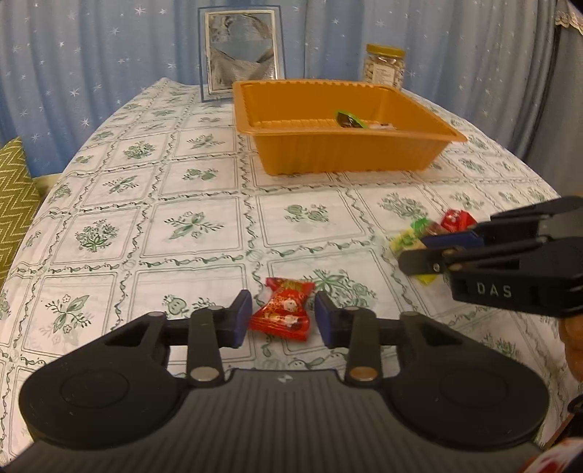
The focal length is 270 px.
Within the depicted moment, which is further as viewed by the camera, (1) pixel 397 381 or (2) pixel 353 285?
(2) pixel 353 285

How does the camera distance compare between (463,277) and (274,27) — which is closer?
(463,277)

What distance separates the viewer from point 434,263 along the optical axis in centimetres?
16.2

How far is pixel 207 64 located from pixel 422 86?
0.84m

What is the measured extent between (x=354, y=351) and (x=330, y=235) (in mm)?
157

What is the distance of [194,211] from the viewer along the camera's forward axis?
0.24 meters

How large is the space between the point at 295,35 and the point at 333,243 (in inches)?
27.60

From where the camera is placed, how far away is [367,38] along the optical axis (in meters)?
0.69

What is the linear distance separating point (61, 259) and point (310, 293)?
22.2 cm

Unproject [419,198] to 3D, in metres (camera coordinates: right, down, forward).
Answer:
(0.148, -0.035, 0.271)

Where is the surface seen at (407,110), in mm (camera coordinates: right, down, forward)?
(190, -183, 359)

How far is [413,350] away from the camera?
0.07m

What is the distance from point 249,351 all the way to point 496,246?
0.503 feet

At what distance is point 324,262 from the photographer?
20.1cm

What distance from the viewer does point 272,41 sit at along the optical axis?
0.46 m

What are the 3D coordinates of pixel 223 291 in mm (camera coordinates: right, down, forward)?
(-41, 42, 178)

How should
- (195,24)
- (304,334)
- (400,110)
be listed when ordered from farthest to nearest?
(195,24), (400,110), (304,334)

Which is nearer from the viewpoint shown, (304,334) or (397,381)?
(397,381)

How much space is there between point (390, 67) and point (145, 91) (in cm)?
60.9

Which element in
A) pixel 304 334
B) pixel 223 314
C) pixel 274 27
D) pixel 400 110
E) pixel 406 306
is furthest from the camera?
pixel 274 27

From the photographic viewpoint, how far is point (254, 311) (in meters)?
0.17

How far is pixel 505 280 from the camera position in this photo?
0.09m

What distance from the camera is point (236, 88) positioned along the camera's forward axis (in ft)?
1.10
